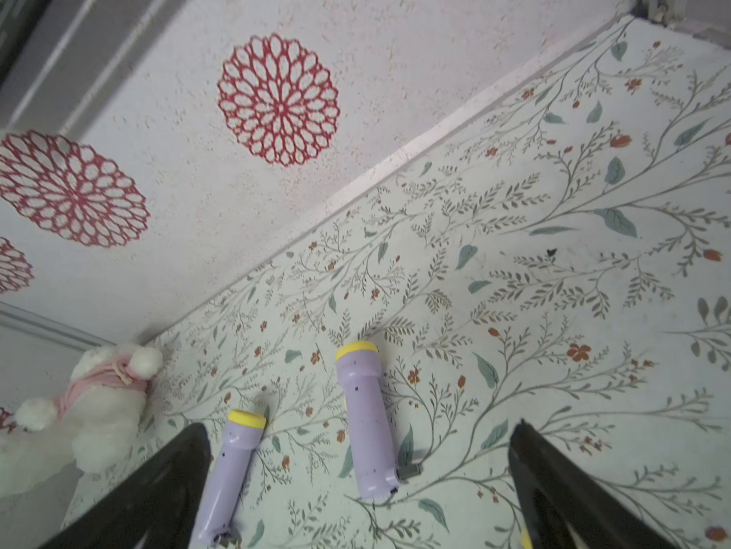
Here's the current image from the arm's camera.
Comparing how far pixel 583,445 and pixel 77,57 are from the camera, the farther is pixel 77,57.
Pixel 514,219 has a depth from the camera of 12.9 in.
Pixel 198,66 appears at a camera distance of 15.6 in.
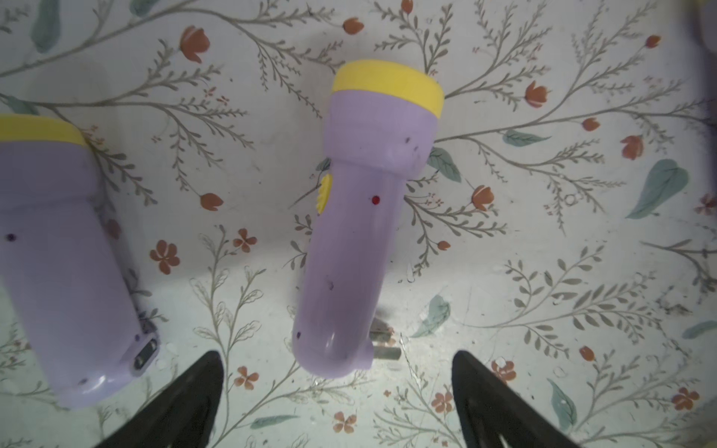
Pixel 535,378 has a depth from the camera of 5.4 in.
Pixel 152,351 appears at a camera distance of 5.4 in.
